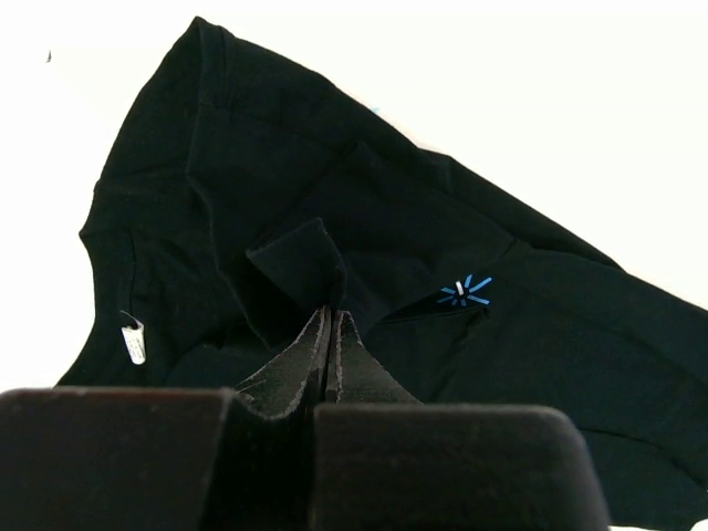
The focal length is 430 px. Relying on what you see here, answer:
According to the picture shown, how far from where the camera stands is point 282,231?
10.43 inches

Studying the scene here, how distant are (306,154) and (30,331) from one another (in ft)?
0.69

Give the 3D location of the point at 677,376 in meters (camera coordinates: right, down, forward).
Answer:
(0.322, 0.107, 0.424)

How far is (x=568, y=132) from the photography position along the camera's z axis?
294mm

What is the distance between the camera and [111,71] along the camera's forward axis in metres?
0.23

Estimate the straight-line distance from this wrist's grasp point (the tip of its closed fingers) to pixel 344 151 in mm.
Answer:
145

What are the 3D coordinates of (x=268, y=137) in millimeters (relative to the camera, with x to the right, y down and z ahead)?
(-49, -76, 251)

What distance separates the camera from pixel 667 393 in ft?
1.41

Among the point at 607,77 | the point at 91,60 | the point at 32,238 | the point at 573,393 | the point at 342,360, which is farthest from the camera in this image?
the point at 573,393

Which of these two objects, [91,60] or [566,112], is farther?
[566,112]

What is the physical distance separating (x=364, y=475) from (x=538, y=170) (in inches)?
12.26

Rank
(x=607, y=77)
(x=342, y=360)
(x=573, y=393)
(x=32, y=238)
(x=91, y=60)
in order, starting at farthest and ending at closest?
(x=573, y=393), (x=607, y=77), (x=32, y=238), (x=91, y=60), (x=342, y=360)

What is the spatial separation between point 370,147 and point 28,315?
0.24 m

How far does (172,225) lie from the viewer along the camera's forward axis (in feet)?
0.86

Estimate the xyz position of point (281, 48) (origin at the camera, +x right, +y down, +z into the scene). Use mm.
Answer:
(-39, -122, 239)

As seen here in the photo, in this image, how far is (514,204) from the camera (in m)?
0.30

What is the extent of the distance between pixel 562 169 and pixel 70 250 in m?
0.33

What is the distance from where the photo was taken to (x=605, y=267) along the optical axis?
1.105 feet

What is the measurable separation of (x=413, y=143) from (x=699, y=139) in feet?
0.74

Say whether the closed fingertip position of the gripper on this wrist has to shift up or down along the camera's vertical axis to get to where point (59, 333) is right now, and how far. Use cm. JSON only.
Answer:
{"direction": "down", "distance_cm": 2.5}

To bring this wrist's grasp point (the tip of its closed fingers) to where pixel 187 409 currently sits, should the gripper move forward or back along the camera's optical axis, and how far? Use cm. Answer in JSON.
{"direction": "back", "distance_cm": 11.7}

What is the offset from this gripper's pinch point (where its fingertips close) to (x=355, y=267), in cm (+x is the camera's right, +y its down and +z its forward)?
(0.8, -1.8, 12.7)

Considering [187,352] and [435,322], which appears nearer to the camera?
[187,352]

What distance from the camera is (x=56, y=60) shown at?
0.22 meters

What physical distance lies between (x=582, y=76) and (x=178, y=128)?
0.26 meters

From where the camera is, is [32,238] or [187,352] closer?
[32,238]

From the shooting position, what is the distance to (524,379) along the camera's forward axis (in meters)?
0.38
